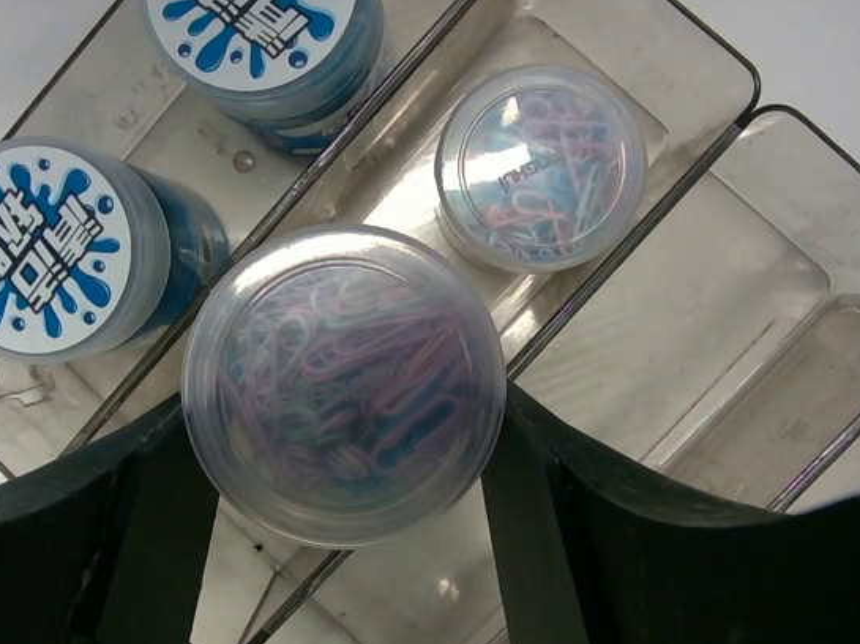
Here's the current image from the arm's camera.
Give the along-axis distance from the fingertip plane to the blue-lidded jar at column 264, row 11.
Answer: 0.085 m
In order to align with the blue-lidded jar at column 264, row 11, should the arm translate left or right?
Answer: left
